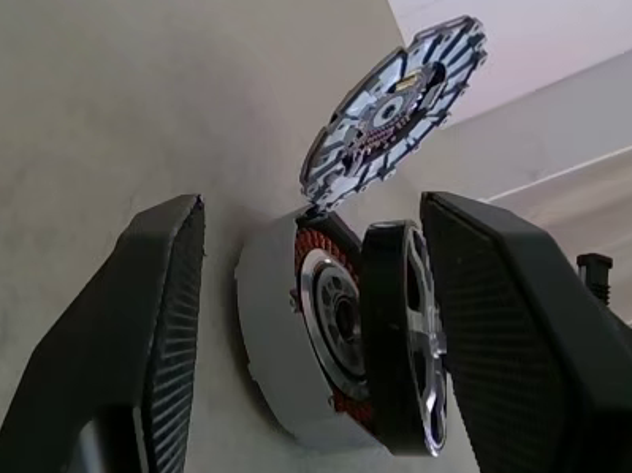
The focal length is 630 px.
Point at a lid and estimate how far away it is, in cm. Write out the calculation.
Position in the image: (439, 68)
Edge pixels: (306, 197), (480, 23)
Span in the image = sqrt((480 - 306)^2 + (197 - 23)^2) = 246 px
True span ≈ 8.8 cm
Distance from the camera = focal length * true span / span in the image = 630 * 8.8 / 246 = 22.5 cm
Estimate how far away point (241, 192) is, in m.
0.257
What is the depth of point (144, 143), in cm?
20.8
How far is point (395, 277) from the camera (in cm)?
22.5
